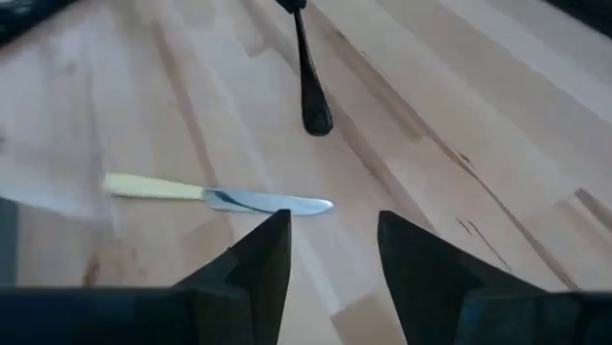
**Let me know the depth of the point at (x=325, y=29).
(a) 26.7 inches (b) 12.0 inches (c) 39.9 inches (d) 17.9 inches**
b

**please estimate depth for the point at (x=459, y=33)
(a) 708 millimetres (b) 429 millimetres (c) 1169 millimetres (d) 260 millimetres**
d

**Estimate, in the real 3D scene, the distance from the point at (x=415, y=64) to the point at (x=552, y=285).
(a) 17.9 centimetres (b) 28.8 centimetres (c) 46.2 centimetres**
a

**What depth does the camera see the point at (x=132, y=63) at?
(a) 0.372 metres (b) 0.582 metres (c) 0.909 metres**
a

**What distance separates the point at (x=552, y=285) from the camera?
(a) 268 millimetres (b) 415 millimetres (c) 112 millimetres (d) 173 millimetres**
d

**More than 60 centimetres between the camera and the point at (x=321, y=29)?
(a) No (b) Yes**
a

